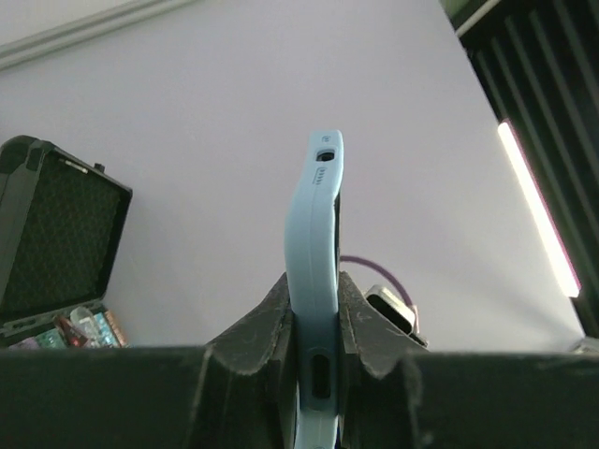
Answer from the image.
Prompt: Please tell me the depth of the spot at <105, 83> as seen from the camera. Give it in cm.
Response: 78.0 centimetres

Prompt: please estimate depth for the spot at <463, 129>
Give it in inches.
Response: 33.7 inches

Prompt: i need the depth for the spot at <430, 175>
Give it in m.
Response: 0.845 metres

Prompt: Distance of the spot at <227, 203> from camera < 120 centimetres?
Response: yes

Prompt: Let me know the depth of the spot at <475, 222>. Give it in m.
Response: 0.852 metres

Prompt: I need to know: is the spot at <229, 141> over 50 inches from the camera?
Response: no

